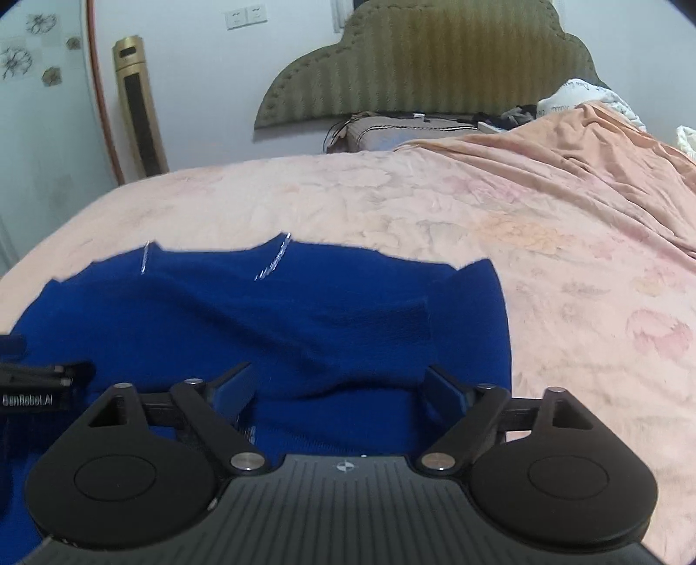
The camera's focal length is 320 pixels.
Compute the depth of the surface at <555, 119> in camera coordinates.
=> I'd say 0.524 metres.
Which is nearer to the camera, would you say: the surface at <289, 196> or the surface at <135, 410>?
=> The surface at <135, 410> is nearer the lens.
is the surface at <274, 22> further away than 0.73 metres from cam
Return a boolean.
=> True
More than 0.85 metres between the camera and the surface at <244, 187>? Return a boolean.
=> False
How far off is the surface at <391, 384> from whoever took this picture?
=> 0.170 metres or so.
